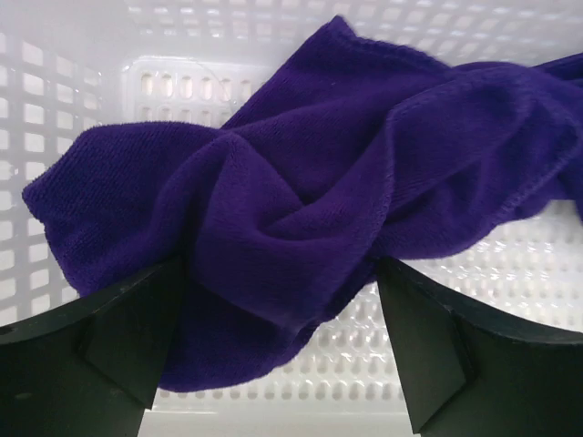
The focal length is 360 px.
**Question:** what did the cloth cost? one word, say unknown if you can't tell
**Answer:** Unknown

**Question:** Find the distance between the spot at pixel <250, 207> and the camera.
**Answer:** 4.5 in

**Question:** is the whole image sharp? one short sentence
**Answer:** No, the image is a bit soft, and the gripper fingers look blurry.

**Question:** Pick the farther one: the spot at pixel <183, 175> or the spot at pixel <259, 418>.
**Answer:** The spot at pixel <259, 418>

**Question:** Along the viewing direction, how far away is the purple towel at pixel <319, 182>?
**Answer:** 5.4 in

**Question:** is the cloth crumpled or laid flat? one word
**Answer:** Crumpled

